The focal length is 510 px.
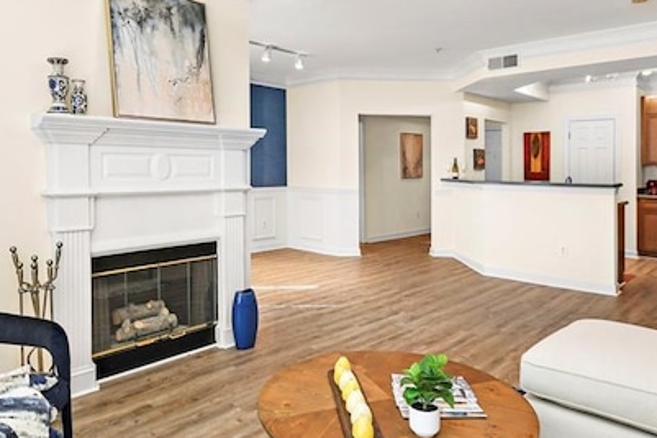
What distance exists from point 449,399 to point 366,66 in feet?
18.7

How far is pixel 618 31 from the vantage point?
4.84 meters

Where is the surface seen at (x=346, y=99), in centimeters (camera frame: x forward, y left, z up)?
(725, -26, 175)

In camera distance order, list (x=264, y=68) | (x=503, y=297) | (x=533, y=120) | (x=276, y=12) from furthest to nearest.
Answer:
(x=533, y=120)
(x=264, y=68)
(x=503, y=297)
(x=276, y=12)

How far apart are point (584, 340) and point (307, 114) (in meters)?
5.91

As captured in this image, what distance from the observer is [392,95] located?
729cm

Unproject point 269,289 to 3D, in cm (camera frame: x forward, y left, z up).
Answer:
(558, 64, -74)

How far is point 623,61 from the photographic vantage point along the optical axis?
16.4 ft

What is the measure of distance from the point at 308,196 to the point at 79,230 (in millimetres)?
5065

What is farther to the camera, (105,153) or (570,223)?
(570,223)

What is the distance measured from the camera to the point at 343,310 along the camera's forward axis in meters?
4.75

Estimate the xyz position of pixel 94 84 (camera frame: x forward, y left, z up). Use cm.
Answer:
(296, 139, 80)

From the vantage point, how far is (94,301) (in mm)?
3140

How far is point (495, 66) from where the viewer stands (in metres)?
5.85

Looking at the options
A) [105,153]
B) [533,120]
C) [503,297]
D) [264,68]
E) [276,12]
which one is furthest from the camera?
[533,120]

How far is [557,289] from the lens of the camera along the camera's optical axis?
5.55m

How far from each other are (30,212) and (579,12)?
4516 mm

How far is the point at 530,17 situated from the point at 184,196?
345 cm

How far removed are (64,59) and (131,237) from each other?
3.69ft

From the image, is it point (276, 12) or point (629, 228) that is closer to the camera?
point (276, 12)

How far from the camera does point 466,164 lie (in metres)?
7.40

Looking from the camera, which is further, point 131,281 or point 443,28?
point 443,28

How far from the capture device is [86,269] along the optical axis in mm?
3013
